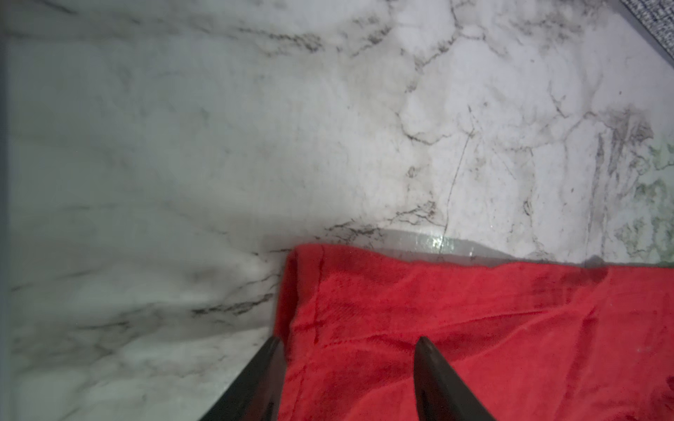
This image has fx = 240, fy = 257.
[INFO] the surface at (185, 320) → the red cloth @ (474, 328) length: 17 centimeters
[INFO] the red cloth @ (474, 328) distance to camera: 16 centimeters
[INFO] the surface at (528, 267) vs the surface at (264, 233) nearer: the surface at (264, 233)
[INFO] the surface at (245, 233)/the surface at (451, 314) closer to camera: the surface at (245, 233)
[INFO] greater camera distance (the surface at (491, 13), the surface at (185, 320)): the surface at (491, 13)
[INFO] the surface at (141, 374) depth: 9 centimeters
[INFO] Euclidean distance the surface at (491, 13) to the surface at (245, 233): 18 centimeters
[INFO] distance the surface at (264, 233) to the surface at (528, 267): 19 centimeters
